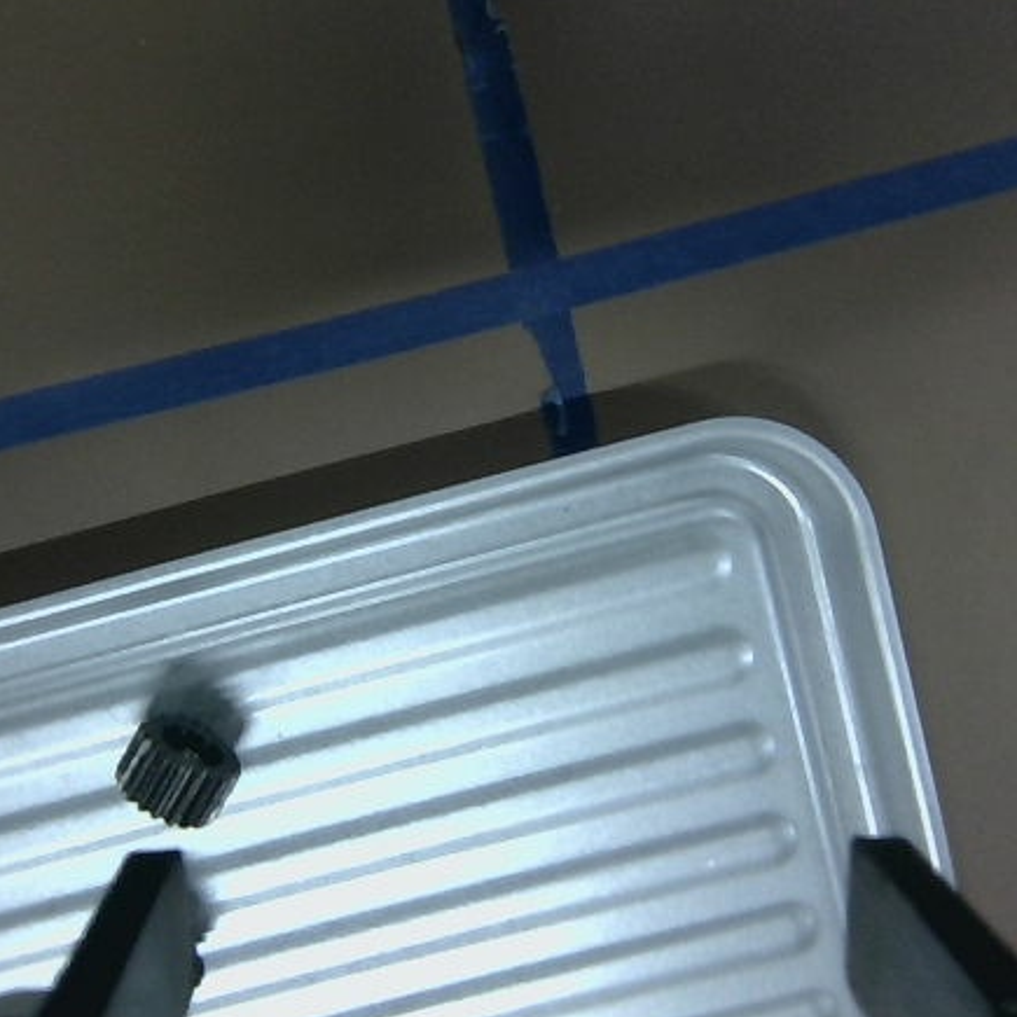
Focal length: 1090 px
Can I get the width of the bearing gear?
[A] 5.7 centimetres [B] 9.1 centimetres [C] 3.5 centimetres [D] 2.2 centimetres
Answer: D
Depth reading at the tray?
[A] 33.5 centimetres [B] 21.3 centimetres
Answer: B
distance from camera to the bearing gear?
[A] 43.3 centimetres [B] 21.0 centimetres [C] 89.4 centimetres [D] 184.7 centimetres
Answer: B
